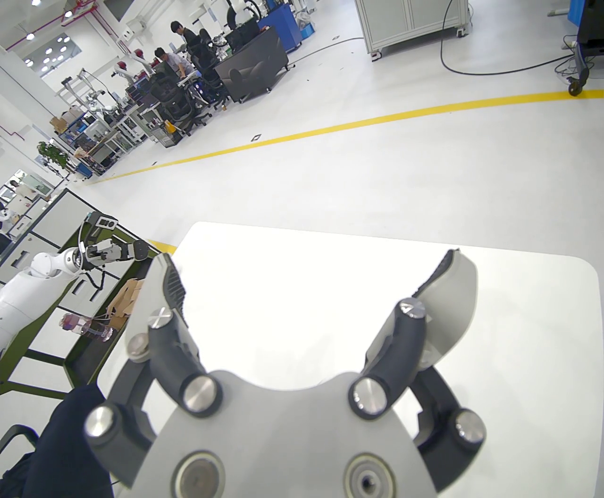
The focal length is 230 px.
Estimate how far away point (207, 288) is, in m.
0.624
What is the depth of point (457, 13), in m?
1.997
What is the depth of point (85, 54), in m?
4.746
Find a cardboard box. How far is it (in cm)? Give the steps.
Position in the image: (120, 308)
Edge pixels: (109, 325), (137, 280)
Size in pixels = sqrt((137 - 109)**2 + (325 - 280)**2) = 53 px
Real size ~ 22.0 cm
Distance = focal length * real size / size in pixels = 230 * 22.0 / 53 = 95.5 cm
